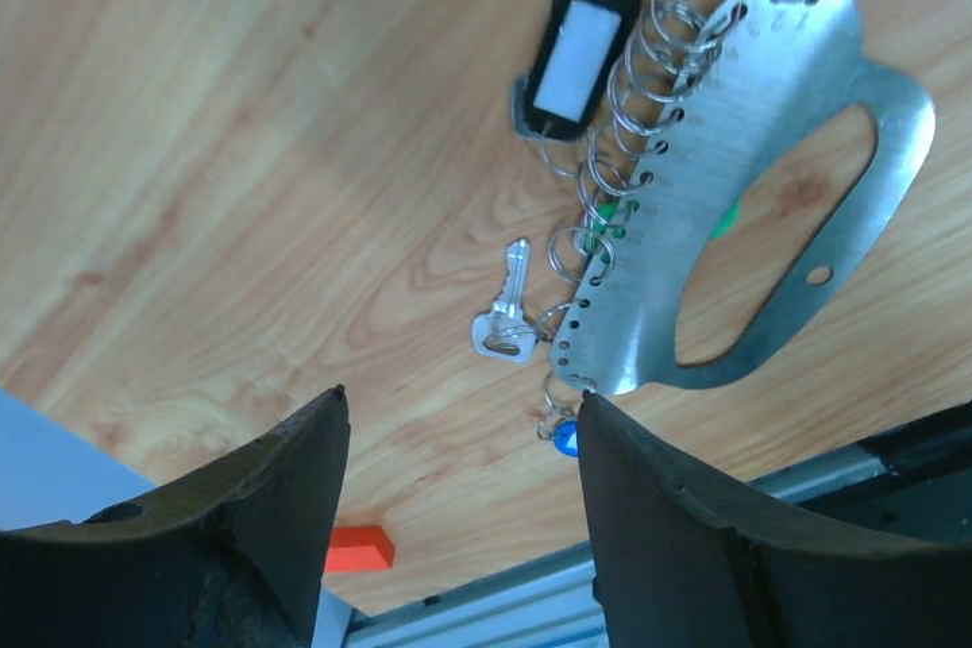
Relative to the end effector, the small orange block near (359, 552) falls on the left.
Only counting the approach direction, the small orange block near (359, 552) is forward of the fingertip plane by three centimetres.
